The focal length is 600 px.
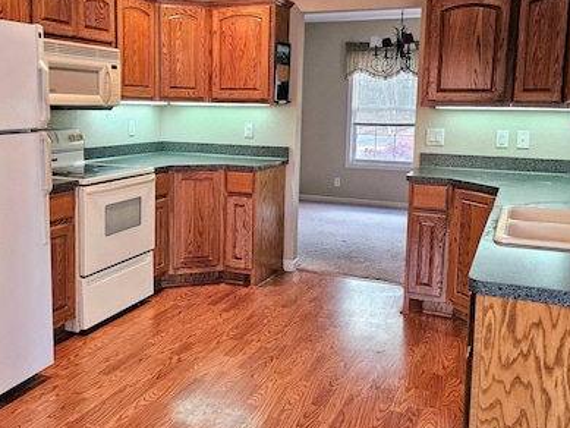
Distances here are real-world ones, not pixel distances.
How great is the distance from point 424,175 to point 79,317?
223cm

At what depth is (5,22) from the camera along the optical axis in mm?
2383

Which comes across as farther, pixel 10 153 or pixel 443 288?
pixel 443 288

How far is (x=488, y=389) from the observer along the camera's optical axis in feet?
5.23

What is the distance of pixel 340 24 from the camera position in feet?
25.5

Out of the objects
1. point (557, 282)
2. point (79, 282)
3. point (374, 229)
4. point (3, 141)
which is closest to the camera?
point (557, 282)

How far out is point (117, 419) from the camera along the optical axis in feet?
8.29

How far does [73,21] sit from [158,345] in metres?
1.96

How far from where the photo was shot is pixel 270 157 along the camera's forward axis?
4685 millimetres

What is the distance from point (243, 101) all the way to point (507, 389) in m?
3.20

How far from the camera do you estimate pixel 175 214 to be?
418 cm

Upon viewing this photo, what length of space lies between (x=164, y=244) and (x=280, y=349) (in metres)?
1.29

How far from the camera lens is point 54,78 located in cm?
323

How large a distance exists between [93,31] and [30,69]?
121cm

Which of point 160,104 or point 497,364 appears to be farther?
point 160,104

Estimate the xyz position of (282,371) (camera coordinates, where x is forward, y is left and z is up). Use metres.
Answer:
(3.04, 0.02, -0.78)

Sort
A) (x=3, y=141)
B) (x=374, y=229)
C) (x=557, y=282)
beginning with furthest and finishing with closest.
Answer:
(x=374, y=229) > (x=3, y=141) > (x=557, y=282)

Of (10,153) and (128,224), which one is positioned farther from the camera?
(128,224)

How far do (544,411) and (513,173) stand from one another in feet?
8.62

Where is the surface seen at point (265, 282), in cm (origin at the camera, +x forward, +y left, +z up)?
(451, 15, -50)

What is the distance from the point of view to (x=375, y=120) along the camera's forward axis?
7966 millimetres

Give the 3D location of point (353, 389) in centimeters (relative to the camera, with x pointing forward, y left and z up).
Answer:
(290, -32, -81)

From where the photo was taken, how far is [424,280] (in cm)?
389
